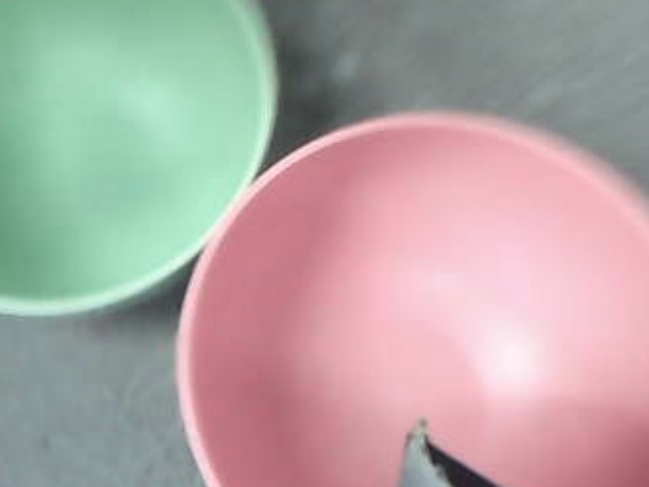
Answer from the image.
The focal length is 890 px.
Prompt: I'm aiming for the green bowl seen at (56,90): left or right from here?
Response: left

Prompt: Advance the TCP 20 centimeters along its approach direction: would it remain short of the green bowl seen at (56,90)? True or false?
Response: true

